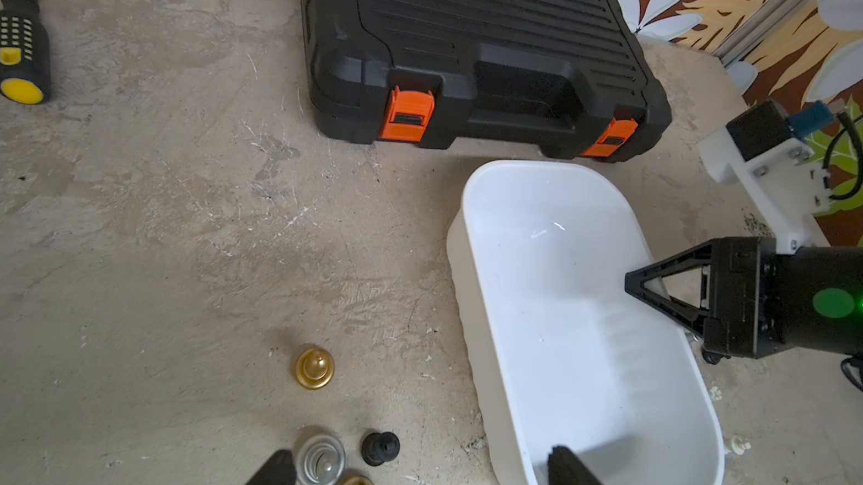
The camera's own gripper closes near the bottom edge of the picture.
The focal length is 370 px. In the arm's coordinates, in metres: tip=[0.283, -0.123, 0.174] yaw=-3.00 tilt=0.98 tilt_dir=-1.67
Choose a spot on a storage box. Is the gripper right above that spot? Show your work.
Storage box: at (469, 34)
Where the gripper would land: (343, 465)
Offset right in the image ≈ 0.068 m
Offset up in the image ≈ 0.307 m
Image right, in the arm's axes = (cos(yaw), sin(yaw)) = (cos(-3.00), sin(-3.00)) = (-0.990, -0.141)
Image up, in the arm's axes = (-sin(yaw), cos(yaw)) = (0.141, -0.990)
Move = offset right * image right + offset up * image up = 0.068 * (-0.990, -0.141) + 0.307 * (0.141, -0.990) = (-0.024, -0.314) m
Goal = tip + move = (0.283, -0.123) + (-0.024, -0.314) = (0.259, -0.437) m
Distance to move = sqrt((-0.024)^2 + (-0.314)^2) = 0.315 m
Lined up (within 0.02 m)? 0.315 >= 0.02, so no
